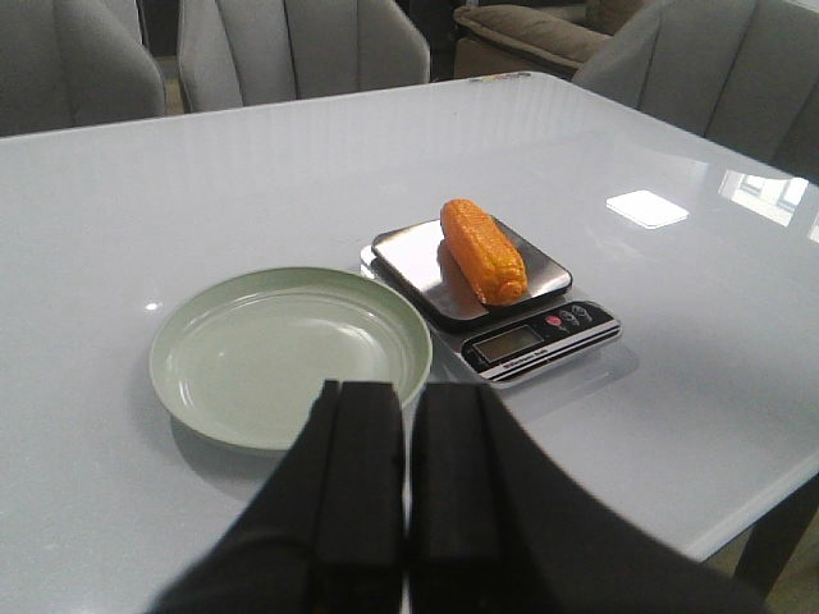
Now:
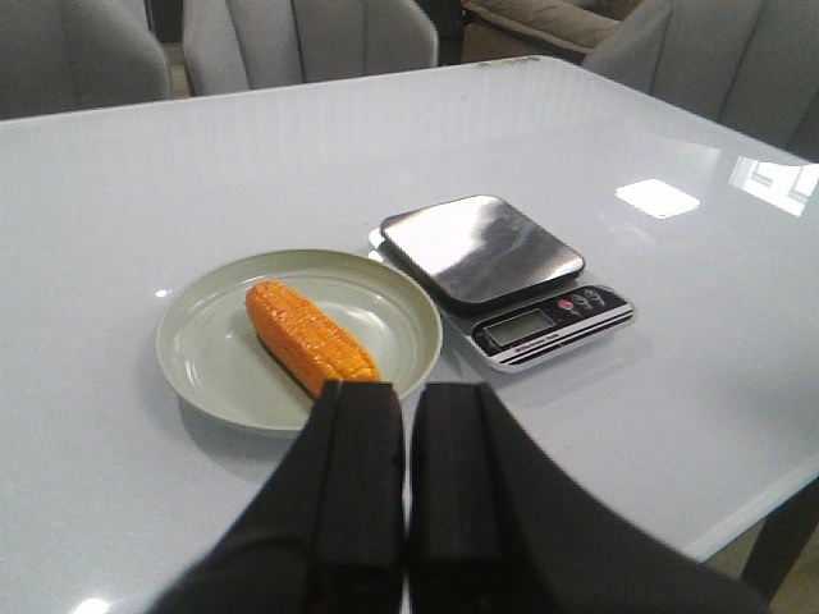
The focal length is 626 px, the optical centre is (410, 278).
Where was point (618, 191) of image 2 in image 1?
[608, 201]
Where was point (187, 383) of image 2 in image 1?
[180, 402]
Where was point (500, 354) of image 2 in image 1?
[489, 371]
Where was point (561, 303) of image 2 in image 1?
[548, 319]
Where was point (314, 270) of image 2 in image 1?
[306, 287]
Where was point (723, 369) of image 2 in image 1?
[710, 383]
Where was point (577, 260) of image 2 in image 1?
[565, 276]
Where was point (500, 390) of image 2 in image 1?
hidden
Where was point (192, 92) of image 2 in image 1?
[186, 109]
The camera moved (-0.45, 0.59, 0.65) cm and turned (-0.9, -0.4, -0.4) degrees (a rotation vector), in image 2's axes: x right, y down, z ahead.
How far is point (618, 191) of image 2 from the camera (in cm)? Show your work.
In image 1: (608, 201)
Lens distortion: small
With the camera's turn undone = (608, 201) rotated by (0.9, 0.4, 0.4) degrees = (614, 192)
Parallax in x = 614 - 618 = -4 px, too small to triangulate
Depth by eye ≈ 72.4 cm
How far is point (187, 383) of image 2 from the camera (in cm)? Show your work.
In image 1: (180, 402)
Lens distortion: small
With the camera's turn undone = (180, 402) rotated by (0.9, 0.4, 0.4) degrees = (185, 390)
Parallax in y = 390 - 383 = 7 px, too small to triangulate
Depth by eye ≈ 41.4 cm
